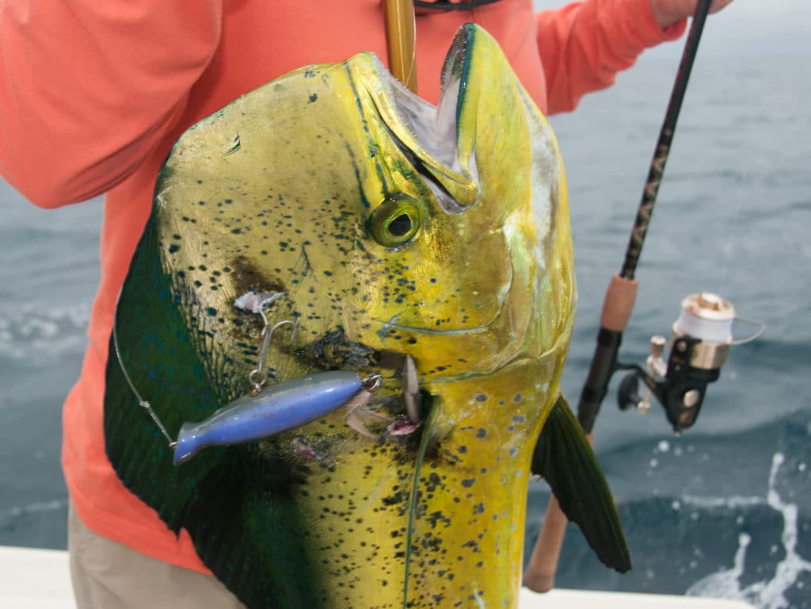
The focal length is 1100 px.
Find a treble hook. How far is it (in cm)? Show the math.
Position in the image: (265, 344)
Edges: (254, 395), (279, 293)
Size in the image = sqrt((279 - 254)**2 + (395 - 293)**2) = 105 px
True size ~ 5.6 cm
Distance from the camera = focal length * true size / size in the image = 1100 * 5.6 / 105 = 58.7 cm
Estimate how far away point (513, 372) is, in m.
0.63
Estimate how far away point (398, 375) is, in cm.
61.2
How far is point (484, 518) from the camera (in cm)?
66.5
